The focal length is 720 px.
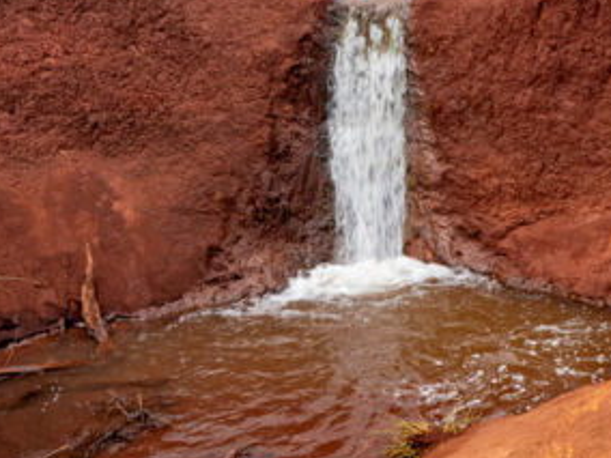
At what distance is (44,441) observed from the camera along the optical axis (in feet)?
13.1

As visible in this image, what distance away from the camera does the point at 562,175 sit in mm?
5543

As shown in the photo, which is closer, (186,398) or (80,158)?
(186,398)

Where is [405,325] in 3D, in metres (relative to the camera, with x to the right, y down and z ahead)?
(0.69, 0.64, 4.94)

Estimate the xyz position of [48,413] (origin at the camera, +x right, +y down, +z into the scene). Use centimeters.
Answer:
(-120, 89, 426)

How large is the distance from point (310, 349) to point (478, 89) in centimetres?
265

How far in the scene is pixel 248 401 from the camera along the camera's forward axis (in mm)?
4213

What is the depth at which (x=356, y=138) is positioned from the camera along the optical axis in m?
6.43

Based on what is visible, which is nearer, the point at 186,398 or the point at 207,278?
the point at 186,398

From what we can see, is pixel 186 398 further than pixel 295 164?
No

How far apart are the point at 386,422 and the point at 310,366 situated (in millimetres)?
834

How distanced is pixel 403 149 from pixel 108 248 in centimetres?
240

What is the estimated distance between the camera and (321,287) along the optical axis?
230 inches

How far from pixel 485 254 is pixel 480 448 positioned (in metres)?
3.17

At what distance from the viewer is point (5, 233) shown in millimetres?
5412

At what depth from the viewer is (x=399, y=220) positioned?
631cm

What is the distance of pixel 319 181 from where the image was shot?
6.37 metres

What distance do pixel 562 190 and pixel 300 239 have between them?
219 cm

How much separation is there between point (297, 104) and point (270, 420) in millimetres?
3160

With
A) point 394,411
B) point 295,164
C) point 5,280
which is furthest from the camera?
point 295,164

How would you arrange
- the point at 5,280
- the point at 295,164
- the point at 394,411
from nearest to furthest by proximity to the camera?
1. the point at 394,411
2. the point at 5,280
3. the point at 295,164

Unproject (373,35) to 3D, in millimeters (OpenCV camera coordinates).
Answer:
(618, -1766, 6488)

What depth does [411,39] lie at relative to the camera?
20.8 ft
